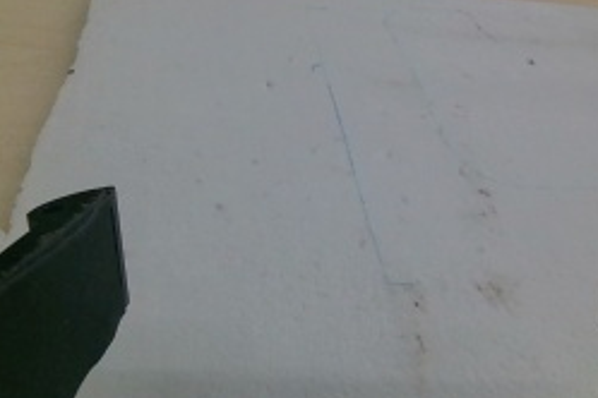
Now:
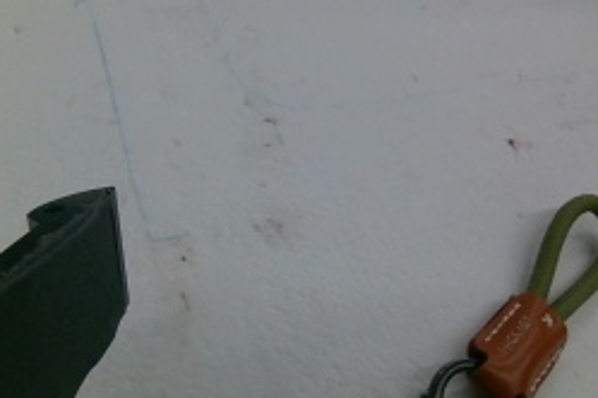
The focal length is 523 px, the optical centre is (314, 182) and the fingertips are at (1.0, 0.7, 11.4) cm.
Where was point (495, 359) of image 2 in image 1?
out of view
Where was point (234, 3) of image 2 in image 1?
[443, 82]
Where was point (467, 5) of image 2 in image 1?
out of view
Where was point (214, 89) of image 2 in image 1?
[433, 157]
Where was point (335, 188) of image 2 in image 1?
[547, 264]
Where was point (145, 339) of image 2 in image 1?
[386, 369]
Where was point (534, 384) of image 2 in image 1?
out of view
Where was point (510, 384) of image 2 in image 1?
out of view
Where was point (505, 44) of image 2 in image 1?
out of view
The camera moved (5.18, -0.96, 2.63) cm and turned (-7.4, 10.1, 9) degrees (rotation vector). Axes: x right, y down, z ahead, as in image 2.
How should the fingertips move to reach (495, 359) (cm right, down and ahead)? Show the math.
In image 1: out of view, so can't triangulate
Depth: about 15.9 cm
Right of the camera = (x - centre x) * depth / focal length = (495 - 314) * 15.9 / 523 = 5.5 cm
Down from the camera = (y - centre y) * depth / focal length = (359 - 182) * 15.9 / 523 = 5.4 cm
From the fingertips = (right, down, depth) - fingertips = (5.5, 5.4, 15.9) - (1.0, 0.7, 11.4) = (4.5, 4.7, 4.5) cm
Between the fingers? no
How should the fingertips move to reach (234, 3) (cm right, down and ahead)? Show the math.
In image 1: (443, 82)
Lens distortion: small
With the camera's turn undone = (443, 82) rotated by (7.4, -10.1, -9) degrees = (329, 1)
Shift in x = 329 - 234 = 95 px
Pixels from centre = 329 - 314 = 15 px
Depth = (focal length * move right - pixels from centre * move ahead) / shift = (523 * 5.18 - 15 * 2.63) / 95 = (2709.14 - 39.45) / 95 = 2669.69 / 95 = 28.1 cm
Right of the camera = (x - centre x) * depth / focal length = (234 - 314) * 28.1 / 523 = -4.3 cm
Down from the camera = (y - centre y) * depth / focal length = (3 - 182) * 28.1 / 523 = -9.6 cm
From the fingertips = (right, down, depth) - fingertips = (-4.3, -9.6, 28.1) - (1.0, 0.7, 11.4) = (-5.3, -10.3, 16.7) cm
Between the fingers? no
